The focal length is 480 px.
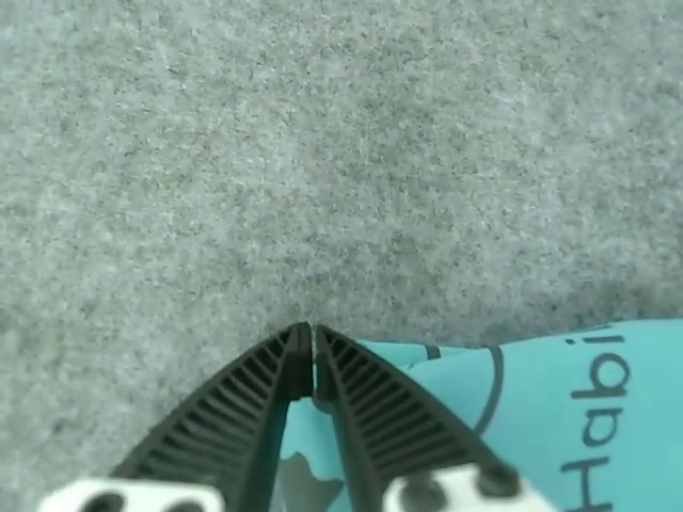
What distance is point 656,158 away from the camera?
7.89 inches

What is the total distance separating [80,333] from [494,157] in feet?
0.509

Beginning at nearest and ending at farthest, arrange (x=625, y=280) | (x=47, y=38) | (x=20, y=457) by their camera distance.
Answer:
(x=20, y=457) < (x=47, y=38) < (x=625, y=280)

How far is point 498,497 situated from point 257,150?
0.429 feet

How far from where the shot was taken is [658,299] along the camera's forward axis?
0.185 metres

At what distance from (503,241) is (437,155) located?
0.132ft

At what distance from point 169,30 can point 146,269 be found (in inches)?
3.42

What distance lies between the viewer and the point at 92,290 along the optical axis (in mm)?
147

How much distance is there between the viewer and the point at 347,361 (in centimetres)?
11.7

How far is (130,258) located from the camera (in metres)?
0.151

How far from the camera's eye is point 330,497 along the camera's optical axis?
0.136m

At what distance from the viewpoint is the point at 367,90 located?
0.595ft

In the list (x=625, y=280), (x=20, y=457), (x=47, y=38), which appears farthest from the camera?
(x=625, y=280)

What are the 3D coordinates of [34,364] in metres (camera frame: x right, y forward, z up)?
(-0.088, 0.139, -0.031)

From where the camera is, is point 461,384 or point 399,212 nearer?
point 461,384

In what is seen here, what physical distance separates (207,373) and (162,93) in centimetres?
9.6

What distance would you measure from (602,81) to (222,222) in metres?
0.168

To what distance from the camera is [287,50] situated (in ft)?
0.587

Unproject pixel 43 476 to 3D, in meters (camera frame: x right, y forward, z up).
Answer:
(-0.082, 0.133, -0.061)

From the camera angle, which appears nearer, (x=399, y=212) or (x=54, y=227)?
(x=54, y=227)

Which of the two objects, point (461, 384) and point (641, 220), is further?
point (641, 220)

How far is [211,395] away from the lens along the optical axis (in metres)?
0.099

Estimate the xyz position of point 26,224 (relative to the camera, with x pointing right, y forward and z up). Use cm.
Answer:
(-9.6, 14.8, 1.0)
